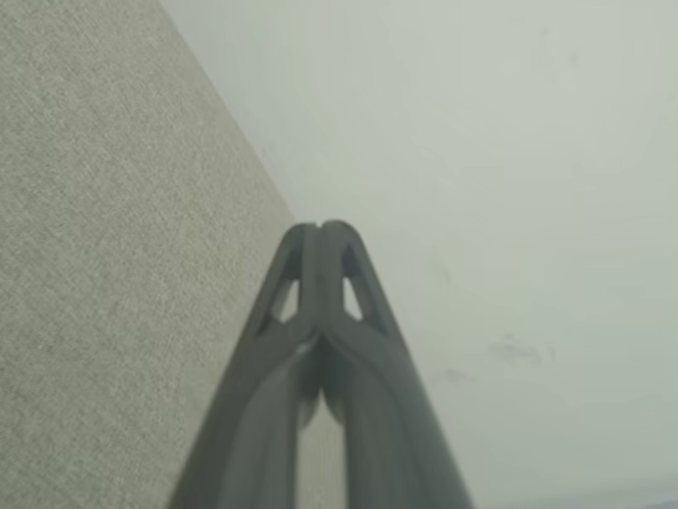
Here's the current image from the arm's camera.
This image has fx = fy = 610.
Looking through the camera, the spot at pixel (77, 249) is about 23.0 centimeters away.
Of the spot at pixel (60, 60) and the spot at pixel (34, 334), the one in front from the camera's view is the spot at pixel (34, 334).
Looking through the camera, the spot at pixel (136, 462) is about 23.0 centimeters away.
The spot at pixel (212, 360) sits 28.9 centimeters from the camera.
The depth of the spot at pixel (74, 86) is 25.6 centimeters.
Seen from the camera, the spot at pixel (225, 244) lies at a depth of 33.5 centimeters.
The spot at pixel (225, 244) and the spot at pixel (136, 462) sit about 13.4 centimeters from each other.
